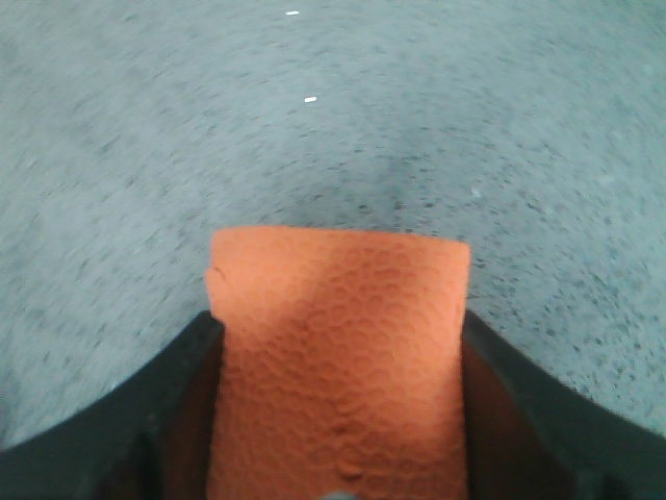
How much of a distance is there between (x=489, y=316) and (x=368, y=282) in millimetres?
128

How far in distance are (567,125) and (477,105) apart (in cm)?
4.2

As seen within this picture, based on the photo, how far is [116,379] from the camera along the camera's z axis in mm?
215

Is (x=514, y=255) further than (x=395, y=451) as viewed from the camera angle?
Yes

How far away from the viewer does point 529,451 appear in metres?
0.075

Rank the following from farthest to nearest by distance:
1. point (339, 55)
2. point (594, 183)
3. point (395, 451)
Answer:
point (339, 55), point (594, 183), point (395, 451)

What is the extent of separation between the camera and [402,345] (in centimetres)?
10.0

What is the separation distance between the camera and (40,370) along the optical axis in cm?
21.8

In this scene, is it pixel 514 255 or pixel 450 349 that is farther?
pixel 514 255

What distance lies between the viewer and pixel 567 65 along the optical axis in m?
0.250

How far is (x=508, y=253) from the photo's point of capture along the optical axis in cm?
22.2

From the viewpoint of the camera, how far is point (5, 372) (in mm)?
219

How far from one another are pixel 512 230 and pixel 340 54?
0.122m

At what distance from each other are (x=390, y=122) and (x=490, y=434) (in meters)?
0.179

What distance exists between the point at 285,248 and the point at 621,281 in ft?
0.560

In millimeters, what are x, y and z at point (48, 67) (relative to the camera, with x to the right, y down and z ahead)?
(-149, -83, 269)

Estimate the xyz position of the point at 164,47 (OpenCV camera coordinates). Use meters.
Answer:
(-0.088, -0.094, 0.268)

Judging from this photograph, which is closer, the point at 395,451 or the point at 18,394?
the point at 395,451

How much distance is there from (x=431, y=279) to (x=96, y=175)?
0.199 meters

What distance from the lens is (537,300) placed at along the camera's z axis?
216 mm

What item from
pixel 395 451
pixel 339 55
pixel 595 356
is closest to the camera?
pixel 395 451

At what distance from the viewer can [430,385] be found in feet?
0.326

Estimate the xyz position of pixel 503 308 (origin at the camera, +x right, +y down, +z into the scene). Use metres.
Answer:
(0.071, 0.034, 0.215)
